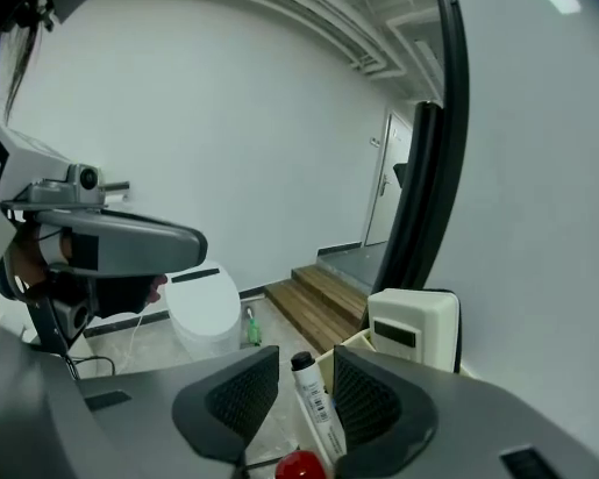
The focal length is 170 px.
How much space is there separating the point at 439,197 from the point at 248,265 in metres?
1.58

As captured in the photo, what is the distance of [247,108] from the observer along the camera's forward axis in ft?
3.79

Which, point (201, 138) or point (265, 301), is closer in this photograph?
point (201, 138)

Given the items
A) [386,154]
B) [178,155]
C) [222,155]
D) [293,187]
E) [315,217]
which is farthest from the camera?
[386,154]

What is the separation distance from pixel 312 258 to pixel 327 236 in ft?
1.05

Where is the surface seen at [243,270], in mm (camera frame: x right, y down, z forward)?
(-510, 276, 1545)

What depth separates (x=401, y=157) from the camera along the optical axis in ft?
8.67

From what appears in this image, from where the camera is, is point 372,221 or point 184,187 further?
point 372,221

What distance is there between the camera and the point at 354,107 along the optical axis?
68.40 inches

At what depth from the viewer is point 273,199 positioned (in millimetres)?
1527

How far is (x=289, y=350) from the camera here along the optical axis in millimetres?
1143

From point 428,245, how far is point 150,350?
1.62 meters

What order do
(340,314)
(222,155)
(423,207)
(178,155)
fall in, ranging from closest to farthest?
(423,207)
(178,155)
(222,155)
(340,314)

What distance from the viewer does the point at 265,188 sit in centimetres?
145.5

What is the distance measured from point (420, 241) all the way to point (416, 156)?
0.06 metres

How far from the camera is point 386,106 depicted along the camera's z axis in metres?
2.06

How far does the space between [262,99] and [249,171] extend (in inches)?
23.25

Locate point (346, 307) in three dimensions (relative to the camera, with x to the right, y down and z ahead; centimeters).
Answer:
(39.3, 56.9, 138.1)

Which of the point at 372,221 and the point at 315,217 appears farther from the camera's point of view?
the point at 372,221

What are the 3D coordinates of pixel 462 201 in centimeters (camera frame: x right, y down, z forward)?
(10.8, -2.8, 9.2)

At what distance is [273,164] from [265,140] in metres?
0.21

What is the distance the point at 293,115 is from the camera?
1390 millimetres

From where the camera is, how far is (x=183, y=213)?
111.3 centimetres
